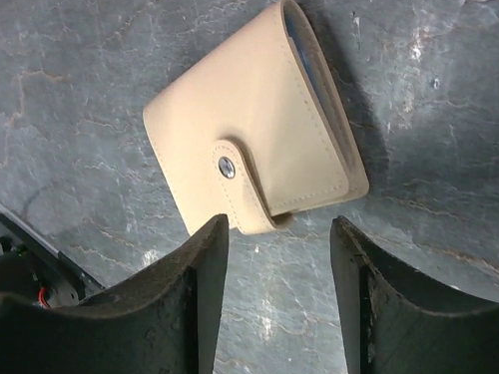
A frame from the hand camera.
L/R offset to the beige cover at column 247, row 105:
12 mm left
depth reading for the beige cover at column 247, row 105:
153 mm
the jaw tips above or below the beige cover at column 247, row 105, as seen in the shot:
below
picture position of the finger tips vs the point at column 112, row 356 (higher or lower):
higher
